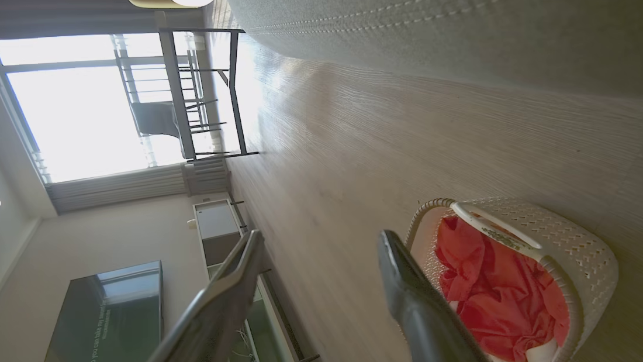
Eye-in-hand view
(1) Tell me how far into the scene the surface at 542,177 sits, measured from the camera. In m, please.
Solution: Around 0.399 metres.
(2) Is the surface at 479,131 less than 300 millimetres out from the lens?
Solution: No.
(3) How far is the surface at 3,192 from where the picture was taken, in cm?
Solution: Around 316.7 centimetres.
